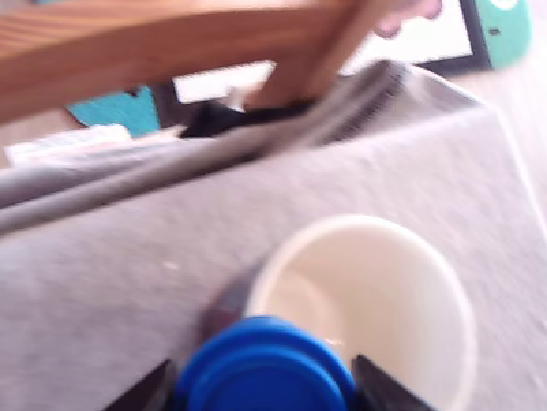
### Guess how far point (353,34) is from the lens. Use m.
approximately 0.30m

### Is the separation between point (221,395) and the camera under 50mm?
no

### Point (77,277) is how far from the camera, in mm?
approximately 241mm

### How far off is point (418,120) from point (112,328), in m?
approximately 0.18m

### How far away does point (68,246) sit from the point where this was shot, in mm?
approximately 242mm

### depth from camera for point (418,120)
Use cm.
approximately 32cm

